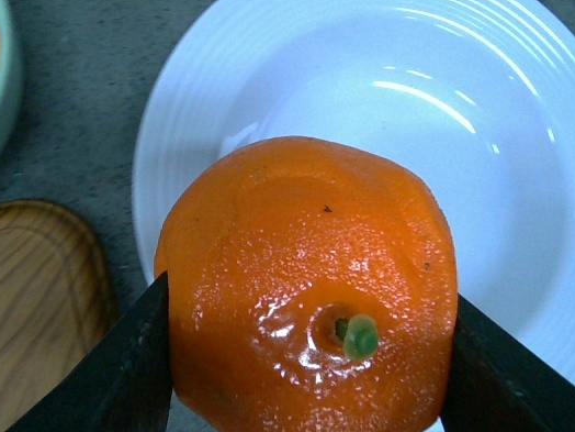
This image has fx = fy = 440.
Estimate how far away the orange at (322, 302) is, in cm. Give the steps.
Real span ≈ 5.5 cm
Opposite edges: (169, 302), (457, 302)
Apparent span = 457 − 169 = 288 px
Depth = focal length × real span / apparent span = 440 × 5.5 / 288 = 8.4 cm
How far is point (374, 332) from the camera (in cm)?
7.4
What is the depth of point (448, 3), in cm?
20.0
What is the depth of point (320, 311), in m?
0.08
